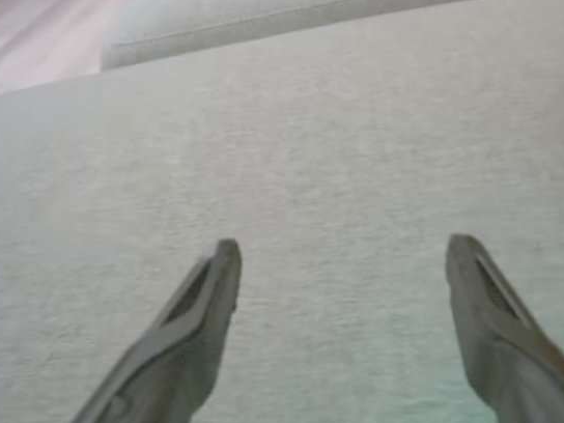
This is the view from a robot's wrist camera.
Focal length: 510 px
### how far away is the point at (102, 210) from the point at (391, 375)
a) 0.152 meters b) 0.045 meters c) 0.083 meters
a

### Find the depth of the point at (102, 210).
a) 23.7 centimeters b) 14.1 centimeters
a

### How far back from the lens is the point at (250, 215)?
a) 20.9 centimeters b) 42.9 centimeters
a

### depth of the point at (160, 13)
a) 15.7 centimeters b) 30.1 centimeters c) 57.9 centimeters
c

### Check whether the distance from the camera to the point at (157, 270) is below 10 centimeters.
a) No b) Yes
a

